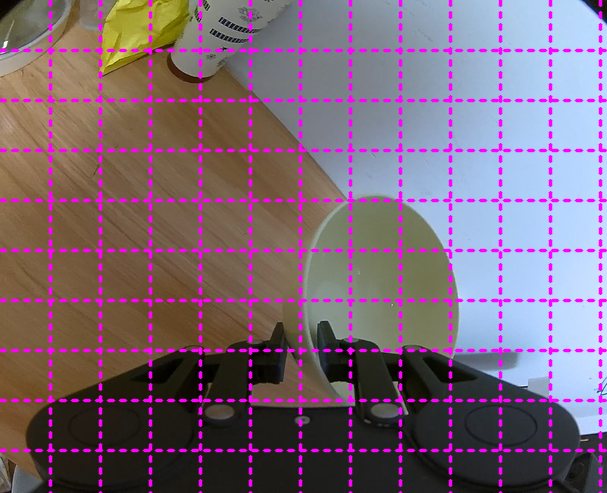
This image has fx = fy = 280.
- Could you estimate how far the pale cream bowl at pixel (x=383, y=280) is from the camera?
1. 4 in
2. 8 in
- 2
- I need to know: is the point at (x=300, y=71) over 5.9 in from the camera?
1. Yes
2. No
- 1
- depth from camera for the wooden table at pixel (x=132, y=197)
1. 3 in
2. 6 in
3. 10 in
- 3
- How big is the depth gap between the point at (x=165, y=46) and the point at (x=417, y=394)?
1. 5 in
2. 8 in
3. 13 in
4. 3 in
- 2
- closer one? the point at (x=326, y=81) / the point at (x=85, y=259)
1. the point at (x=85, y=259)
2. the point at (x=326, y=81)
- 1
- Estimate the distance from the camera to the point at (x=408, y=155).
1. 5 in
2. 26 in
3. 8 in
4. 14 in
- 4
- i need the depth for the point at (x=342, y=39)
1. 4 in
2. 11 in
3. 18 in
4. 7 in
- 2
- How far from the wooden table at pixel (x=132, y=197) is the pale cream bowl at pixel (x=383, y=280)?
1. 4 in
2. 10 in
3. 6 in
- 2
